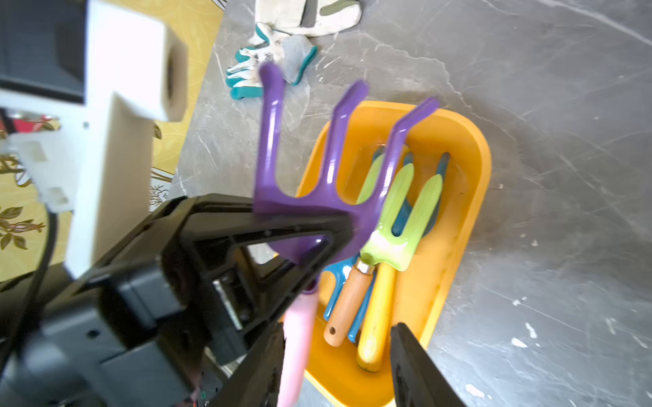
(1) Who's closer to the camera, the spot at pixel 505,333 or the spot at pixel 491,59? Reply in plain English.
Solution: The spot at pixel 505,333 sits closer.
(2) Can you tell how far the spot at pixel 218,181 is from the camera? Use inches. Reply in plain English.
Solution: 17in.
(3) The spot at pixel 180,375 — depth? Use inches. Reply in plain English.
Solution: 3in, roughly.
